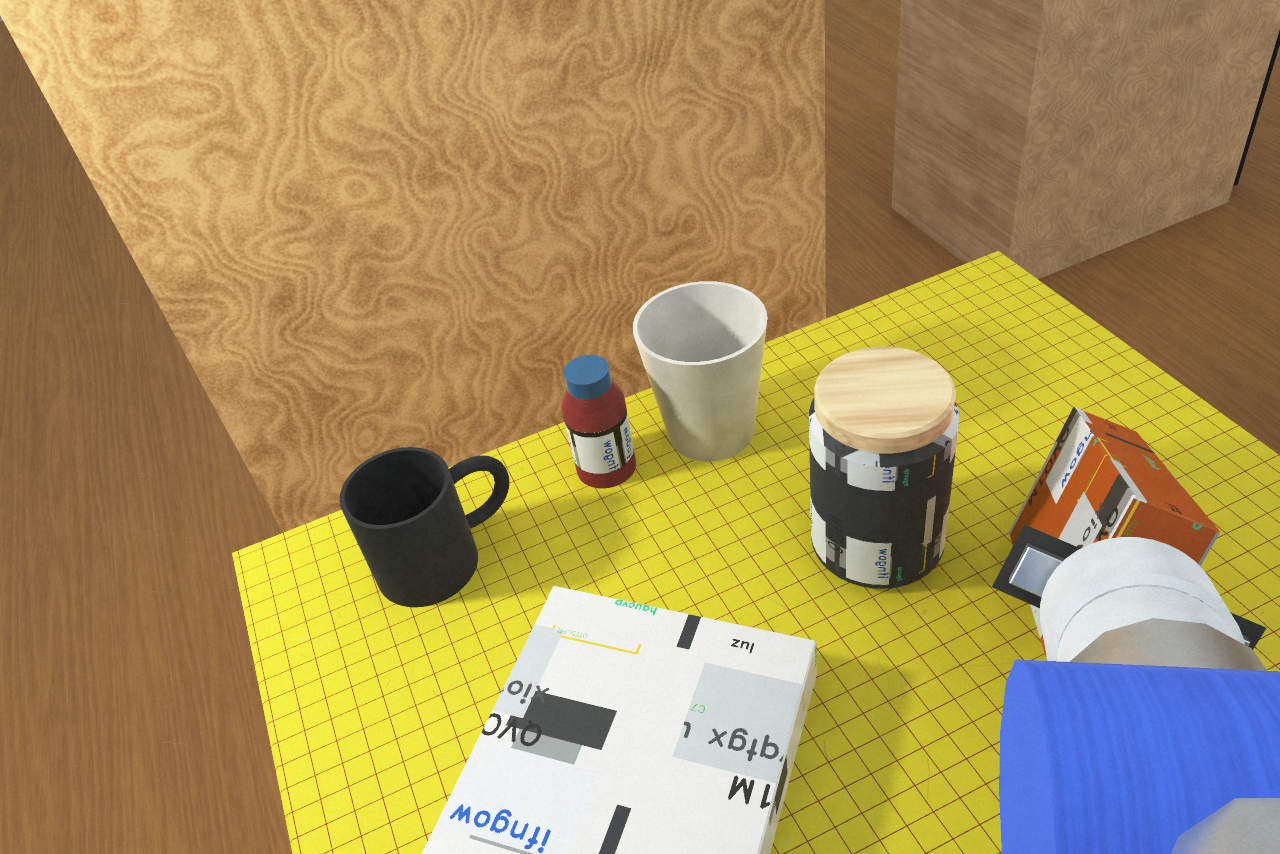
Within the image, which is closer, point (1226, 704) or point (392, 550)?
point (1226, 704)

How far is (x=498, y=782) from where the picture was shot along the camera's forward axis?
54.0 centimetres

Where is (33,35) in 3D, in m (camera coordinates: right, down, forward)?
(-0.434, -0.280, 0.749)

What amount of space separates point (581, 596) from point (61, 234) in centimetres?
227.9

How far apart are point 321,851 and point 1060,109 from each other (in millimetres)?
1517

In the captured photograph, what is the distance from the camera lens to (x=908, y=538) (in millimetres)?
601

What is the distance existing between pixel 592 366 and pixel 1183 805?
0.476 m

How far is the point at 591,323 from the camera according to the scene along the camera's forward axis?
1.115 meters

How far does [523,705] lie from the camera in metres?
0.571

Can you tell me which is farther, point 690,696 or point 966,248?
point 966,248

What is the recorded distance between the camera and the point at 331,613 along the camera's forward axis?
678 millimetres

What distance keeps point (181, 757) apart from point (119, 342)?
1021 millimetres

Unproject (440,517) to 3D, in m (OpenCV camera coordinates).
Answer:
(-0.122, 0.055, 0.637)

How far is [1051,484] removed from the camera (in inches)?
23.00

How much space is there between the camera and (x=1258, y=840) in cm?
24.3

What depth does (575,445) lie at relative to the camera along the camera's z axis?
0.709 m

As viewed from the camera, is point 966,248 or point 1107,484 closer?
point 1107,484
